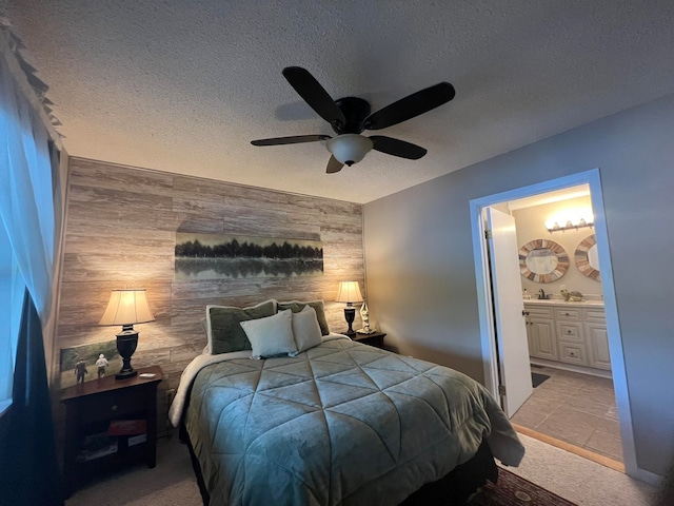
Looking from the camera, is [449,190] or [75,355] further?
[449,190]

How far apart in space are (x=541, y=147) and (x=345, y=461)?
2.70 metres

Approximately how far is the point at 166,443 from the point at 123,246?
175 centimetres

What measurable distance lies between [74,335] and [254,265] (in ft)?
5.16

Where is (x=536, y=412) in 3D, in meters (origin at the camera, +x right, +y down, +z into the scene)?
(1.97, 1.57, 2.72)

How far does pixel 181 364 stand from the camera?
2633 millimetres

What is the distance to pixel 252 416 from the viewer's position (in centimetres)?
132

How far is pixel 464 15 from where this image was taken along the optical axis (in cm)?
118

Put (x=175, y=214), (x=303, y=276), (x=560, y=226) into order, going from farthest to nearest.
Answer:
(x=560, y=226) → (x=303, y=276) → (x=175, y=214)

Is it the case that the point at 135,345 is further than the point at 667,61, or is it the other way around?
the point at 135,345

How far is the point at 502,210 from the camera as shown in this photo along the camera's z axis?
321 centimetres

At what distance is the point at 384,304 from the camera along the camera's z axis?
3.71m

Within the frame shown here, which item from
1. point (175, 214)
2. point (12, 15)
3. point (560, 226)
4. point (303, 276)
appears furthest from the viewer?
point (560, 226)

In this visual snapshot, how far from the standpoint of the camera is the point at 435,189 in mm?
3133

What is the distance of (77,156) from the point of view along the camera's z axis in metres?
2.36

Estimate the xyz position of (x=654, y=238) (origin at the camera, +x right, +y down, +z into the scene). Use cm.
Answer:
(208, -9, 181)

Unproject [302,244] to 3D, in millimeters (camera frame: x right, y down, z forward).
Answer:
(-432, -113, 3484)

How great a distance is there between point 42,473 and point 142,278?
4.66ft

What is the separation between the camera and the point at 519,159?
8.09ft

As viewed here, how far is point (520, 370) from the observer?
9.58ft

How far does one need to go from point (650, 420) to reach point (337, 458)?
215cm

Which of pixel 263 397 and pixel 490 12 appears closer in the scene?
pixel 490 12

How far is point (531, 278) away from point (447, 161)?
3.16 m
